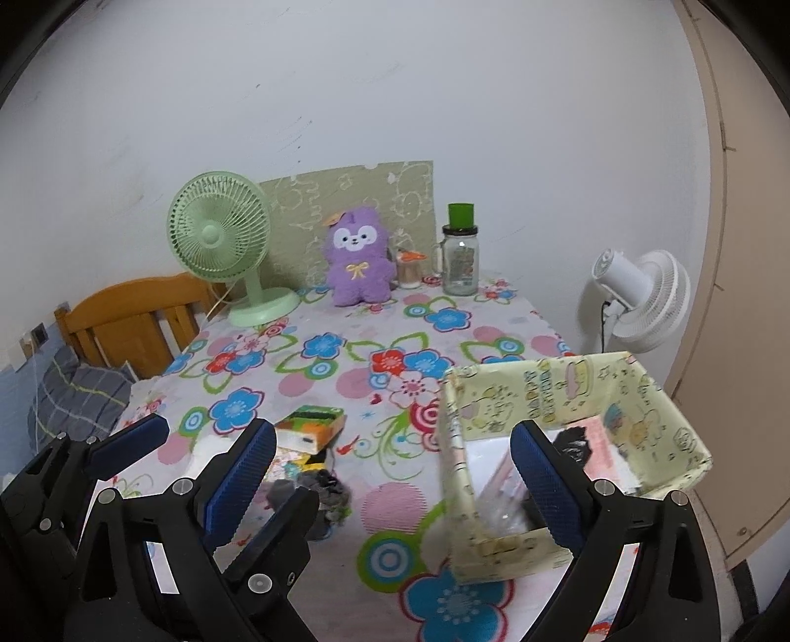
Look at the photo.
Prompt: Suppose a gust pushed the purple plush toy leftward in the camera's view. Would that bring it nearer to the white floor fan side to side?
A: yes
B: no
Response: B

Prompt: If the image were mirrored left-to-right, which side would the white floor fan be on relative to the purple plush toy, left or right?
A: right
B: left
Response: B

